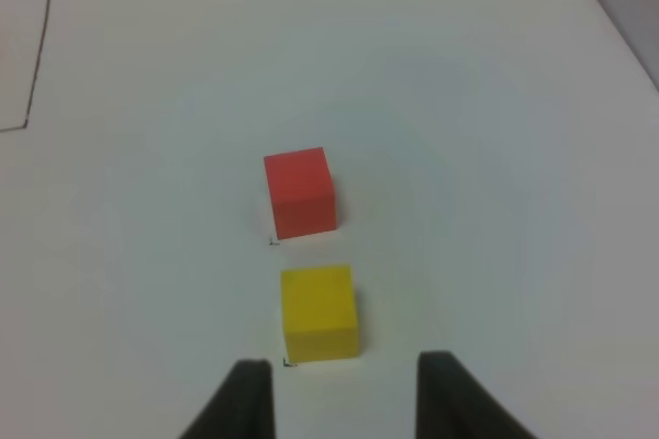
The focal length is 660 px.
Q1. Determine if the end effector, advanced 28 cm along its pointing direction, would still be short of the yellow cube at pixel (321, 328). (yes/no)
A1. No.

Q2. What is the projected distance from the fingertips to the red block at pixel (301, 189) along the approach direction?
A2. Roughly 29.1 cm.

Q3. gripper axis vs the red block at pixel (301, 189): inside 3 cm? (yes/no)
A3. No.

